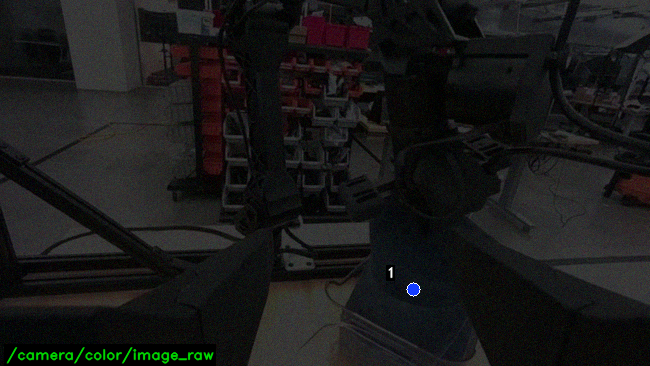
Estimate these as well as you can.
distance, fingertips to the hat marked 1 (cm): 29.3
